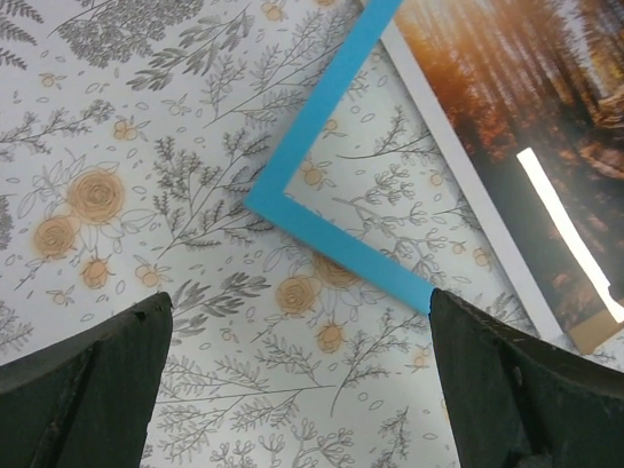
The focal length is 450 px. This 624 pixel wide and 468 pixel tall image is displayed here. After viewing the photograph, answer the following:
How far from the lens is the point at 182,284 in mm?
317

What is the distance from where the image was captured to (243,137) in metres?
0.334

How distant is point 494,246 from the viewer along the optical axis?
334mm

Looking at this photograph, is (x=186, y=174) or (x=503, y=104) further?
(x=503, y=104)

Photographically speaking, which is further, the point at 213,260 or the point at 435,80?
the point at 435,80

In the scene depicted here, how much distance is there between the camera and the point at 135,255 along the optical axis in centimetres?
31.7

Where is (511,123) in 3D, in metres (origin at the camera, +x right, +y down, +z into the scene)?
(0.153, -0.085, 0.348)

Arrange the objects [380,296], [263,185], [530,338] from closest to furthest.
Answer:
[530,338]
[263,185]
[380,296]

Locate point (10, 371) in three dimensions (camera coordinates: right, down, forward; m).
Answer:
(-0.057, 0.026, 0.082)

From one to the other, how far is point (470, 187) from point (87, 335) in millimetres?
297

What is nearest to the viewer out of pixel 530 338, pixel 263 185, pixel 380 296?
pixel 530 338

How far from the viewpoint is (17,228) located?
31.2 centimetres

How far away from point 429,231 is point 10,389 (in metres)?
0.300

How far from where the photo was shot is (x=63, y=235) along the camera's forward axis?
314mm

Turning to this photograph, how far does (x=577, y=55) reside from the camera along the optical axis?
0.359m

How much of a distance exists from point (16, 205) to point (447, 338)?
31.3cm

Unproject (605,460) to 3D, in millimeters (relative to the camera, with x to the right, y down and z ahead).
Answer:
(42, 32, 63)

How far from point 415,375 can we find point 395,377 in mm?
14

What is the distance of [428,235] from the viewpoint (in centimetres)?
33.7

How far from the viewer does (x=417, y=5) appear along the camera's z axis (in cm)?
35.2

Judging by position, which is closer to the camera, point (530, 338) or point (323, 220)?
point (530, 338)

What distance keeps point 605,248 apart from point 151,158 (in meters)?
0.347

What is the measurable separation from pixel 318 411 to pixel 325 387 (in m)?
0.017
